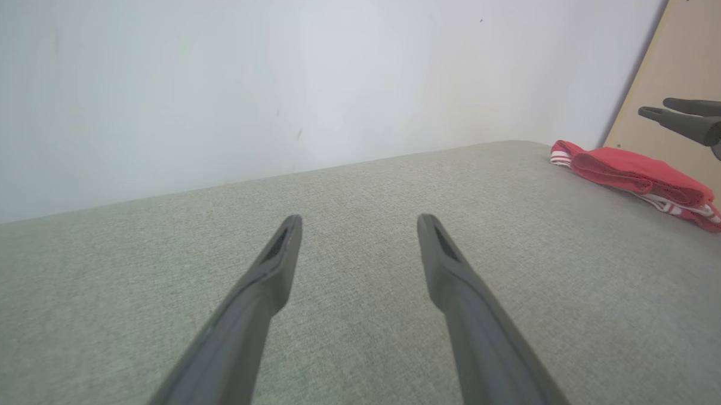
Distance to the spot at pixel column 382, row 209 exceeds distance to the spot at pixel column 339, row 352 by how much?
A) 0.125m
B) 0.060m
A
Find which of the spot at pixel column 426, row 126 and the plain white wall at column 212, row 77 lies farther from the camera.
A) the plain white wall at column 212, row 77
B) the spot at pixel column 426, row 126
B
Which is closer: the spot at pixel column 318, row 55, the spot at pixel column 591, row 324?
A) the spot at pixel column 318, row 55
B) the spot at pixel column 591, row 324
B
